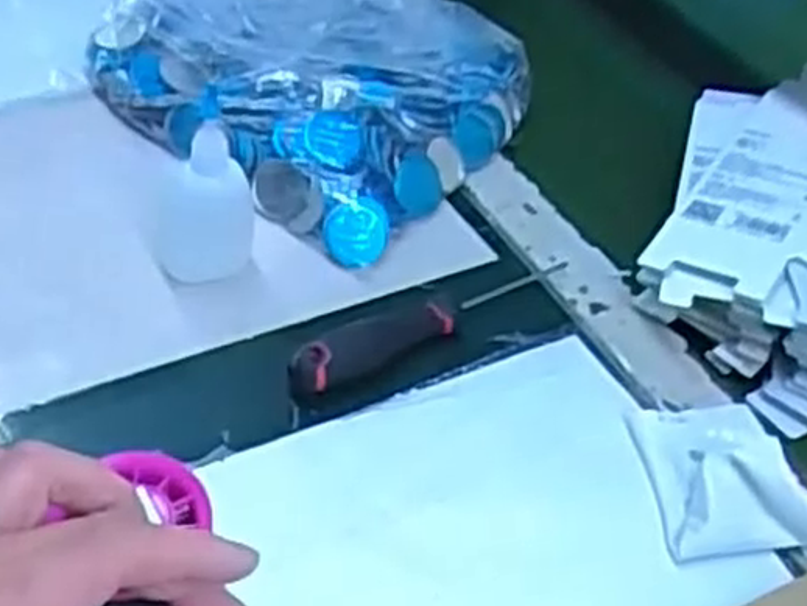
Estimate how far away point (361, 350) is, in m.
0.51
